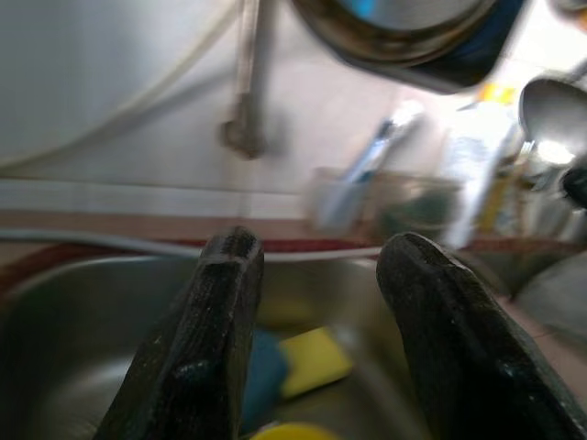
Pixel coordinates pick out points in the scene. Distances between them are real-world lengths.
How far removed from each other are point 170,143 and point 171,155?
0.014 metres

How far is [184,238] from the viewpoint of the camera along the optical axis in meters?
0.403

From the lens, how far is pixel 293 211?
505 millimetres

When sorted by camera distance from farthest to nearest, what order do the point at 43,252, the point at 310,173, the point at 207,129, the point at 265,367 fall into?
1. the point at 310,173
2. the point at 207,129
3. the point at 265,367
4. the point at 43,252

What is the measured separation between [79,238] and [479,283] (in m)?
0.367

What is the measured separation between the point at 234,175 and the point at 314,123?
0.396ft

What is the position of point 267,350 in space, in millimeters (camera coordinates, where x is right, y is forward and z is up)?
(-29, 380, -138)

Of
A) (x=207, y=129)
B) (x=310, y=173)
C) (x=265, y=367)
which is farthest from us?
(x=310, y=173)

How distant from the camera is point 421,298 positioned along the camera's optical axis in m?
0.080

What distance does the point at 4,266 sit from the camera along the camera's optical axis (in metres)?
0.297

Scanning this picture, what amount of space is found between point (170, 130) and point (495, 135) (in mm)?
397

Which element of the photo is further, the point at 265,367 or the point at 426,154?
the point at 426,154

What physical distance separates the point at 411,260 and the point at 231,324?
4.6cm

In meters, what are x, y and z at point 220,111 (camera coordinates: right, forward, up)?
(-0.085, 0.418, 0.120)

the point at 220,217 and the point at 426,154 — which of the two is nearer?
the point at 220,217

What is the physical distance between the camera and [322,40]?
1.371 ft

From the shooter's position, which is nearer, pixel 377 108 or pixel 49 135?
pixel 49 135

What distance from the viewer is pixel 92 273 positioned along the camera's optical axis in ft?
1.133

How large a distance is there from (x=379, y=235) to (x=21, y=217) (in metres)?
0.396

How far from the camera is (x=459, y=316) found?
0.065 m

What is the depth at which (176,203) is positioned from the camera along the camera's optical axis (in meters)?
0.444

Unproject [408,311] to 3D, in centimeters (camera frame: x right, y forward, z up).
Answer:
(2.7, 8.7, -2.2)

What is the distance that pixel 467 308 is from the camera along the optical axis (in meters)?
0.066
